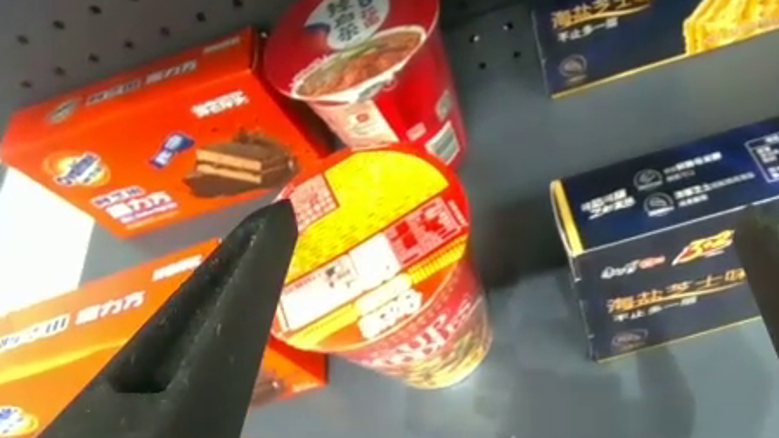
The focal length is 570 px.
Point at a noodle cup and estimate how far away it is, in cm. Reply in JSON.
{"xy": [354, 57], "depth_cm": 29.1}
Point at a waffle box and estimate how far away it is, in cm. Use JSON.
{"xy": [168, 142], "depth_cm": 35.7}
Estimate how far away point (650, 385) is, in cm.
27.7
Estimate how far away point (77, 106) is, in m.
0.35
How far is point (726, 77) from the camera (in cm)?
35.8
